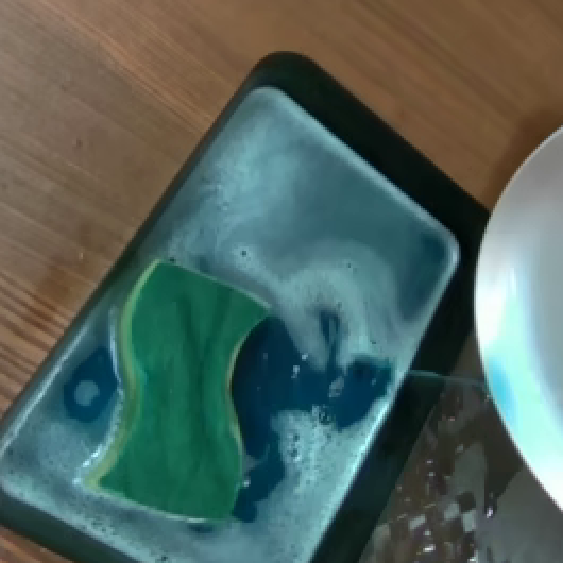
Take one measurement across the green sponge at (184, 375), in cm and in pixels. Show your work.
Physical size ≈ 12.0 cm
Endpoints: (160, 511), (202, 275)
Apparent size = √((202 - 160)² + (511 - 275)²) = 240 px
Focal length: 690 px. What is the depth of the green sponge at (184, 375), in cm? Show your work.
Distance from the camera = focal length · physical size / apparent size = 690 · 12.0 / 240 = 34.5 cm
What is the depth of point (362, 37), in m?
0.441
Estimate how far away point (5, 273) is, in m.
0.330
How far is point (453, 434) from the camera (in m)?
0.427
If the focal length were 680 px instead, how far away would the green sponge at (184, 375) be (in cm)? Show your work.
Distance from the camera = focal length · physical size / apparent size = 680 · 12.0 / 240 = 34.0 cm
